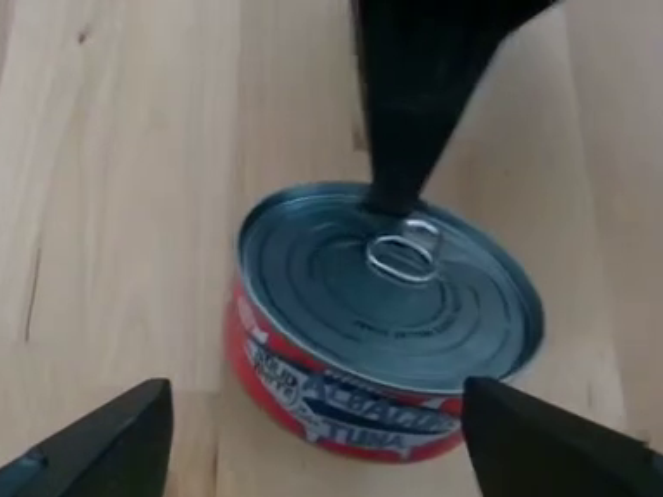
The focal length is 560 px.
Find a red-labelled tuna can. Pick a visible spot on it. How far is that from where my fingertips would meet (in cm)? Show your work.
Where the fingertips would meet: at (310, 409), depth ≈ 10.9 cm
Red-labelled tuna can: at (386, 309), depth ≈ 15.9 cm
Ahead = object depth - fingertip depth = 15.9 - 10.9 = 5.0 cm
Right of the fingertips ≈ 2.6 cm
Down from the fingertips ≈ -2.0 cm
Total distance = sqrt(ahead^2 + right^2 + down^2) = sqrt(5.0^2 + 2.6^2 + (-2.0)^2) = 6.0 cm
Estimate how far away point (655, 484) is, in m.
0.07
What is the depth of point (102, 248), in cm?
20.4
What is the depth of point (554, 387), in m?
0.20
